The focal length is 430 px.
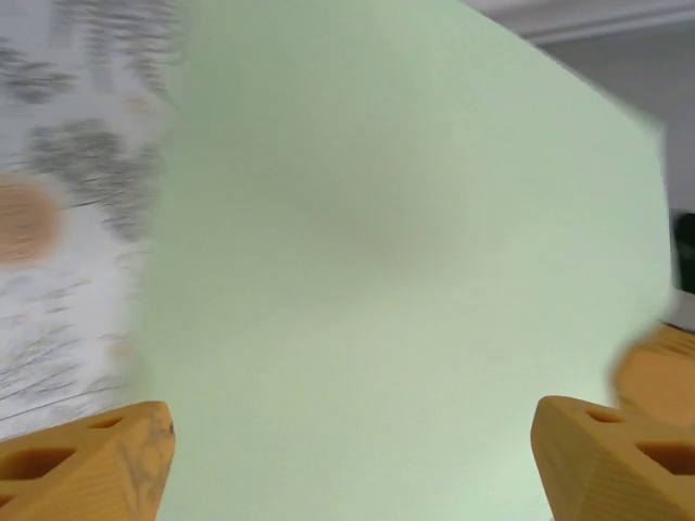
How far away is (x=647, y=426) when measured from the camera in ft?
0.24

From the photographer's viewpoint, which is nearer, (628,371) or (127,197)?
(628,371)

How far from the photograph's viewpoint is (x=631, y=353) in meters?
0.17

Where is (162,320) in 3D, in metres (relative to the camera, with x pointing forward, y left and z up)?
(0.268, 0.114, -0.038)

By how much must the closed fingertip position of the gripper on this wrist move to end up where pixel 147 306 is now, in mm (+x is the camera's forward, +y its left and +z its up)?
(165, 121, 7)

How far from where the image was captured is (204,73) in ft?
0.94

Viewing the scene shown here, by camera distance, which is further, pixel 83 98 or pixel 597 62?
pixel 597 62

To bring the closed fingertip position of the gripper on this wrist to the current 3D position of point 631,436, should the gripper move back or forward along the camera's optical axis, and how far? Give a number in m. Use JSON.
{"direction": "back", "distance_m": 0.023}

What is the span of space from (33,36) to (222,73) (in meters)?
0.12

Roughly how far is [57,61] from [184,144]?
82 millimetres

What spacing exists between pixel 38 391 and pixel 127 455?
17.4 centimetres

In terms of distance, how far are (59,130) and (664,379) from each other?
290mm

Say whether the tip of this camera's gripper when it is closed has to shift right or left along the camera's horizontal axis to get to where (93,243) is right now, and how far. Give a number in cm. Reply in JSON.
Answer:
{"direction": "left", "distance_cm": 13.6}

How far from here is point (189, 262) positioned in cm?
28.1

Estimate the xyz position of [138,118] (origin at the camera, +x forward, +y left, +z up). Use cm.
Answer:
(24.7, 11.9, 8.2)

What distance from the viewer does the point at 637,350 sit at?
0.17 m

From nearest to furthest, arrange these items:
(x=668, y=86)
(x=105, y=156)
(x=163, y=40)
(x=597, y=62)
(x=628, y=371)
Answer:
(x=628, y=371)
(x=105, y=156)
(x=163, y=40)
(x=668, y=86)
(x=597, y=62)

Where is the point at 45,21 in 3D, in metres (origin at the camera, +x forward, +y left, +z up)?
(0.202, 0.142, 0.114)

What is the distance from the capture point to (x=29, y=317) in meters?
0.20

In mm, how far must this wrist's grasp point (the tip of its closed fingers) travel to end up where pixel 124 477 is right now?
45

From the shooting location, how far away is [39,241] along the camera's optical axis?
20.5 centimetres

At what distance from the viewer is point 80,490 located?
64 millimetres

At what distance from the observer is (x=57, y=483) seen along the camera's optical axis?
0.199 feet

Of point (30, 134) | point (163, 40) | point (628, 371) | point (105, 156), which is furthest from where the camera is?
point (163, 40)

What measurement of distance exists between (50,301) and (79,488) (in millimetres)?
182

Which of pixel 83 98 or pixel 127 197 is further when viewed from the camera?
pixel 127 197
